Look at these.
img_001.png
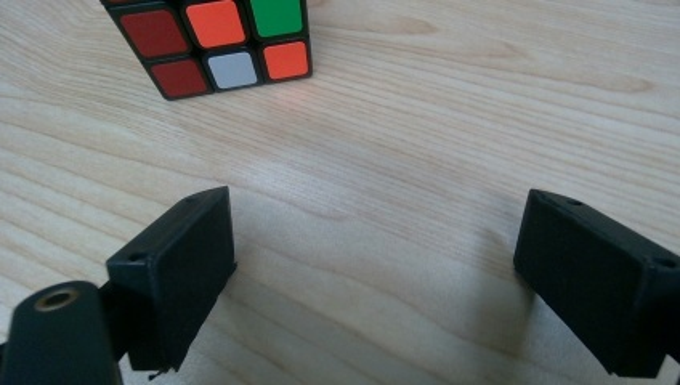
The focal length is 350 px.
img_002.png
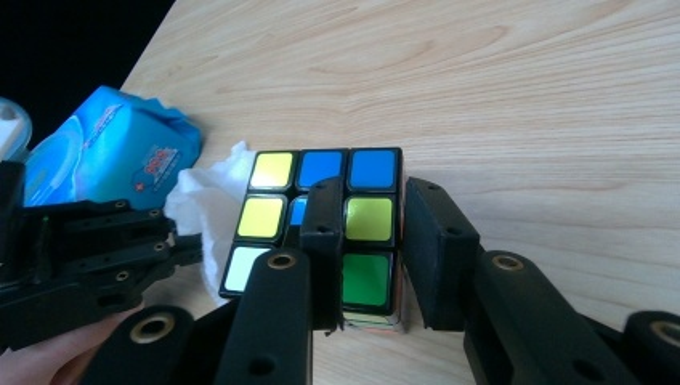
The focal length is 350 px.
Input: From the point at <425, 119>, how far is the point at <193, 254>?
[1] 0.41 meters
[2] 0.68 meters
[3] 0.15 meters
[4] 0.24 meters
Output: [3]
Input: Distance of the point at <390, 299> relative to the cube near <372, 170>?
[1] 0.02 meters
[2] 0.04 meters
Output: [2]
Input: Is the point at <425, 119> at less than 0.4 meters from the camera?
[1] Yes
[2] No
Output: [1]
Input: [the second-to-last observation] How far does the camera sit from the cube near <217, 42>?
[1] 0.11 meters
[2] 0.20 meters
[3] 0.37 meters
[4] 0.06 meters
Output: [1]
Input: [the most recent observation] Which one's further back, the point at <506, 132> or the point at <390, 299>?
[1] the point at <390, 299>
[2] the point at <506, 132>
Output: [2]
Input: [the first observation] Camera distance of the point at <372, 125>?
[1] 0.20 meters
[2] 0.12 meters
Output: [2]
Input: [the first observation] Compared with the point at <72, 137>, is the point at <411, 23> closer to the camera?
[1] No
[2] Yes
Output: [1]
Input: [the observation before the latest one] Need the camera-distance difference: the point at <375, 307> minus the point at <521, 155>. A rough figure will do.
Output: -0.02 meters.
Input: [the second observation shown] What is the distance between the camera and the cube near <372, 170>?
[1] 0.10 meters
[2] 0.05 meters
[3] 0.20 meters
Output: [1]
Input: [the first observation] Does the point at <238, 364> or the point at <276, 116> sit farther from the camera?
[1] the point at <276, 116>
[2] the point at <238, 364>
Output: [1]
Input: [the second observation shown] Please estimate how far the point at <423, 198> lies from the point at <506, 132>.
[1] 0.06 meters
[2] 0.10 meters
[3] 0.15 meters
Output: [2]
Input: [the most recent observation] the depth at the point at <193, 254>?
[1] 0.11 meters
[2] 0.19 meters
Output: [2]
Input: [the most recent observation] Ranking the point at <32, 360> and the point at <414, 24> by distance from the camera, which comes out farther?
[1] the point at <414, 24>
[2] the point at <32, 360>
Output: [1]
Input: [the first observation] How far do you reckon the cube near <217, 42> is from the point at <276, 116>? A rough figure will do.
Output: 0.03 meters.
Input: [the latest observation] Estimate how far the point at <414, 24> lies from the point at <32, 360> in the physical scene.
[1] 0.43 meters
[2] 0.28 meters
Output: [2]
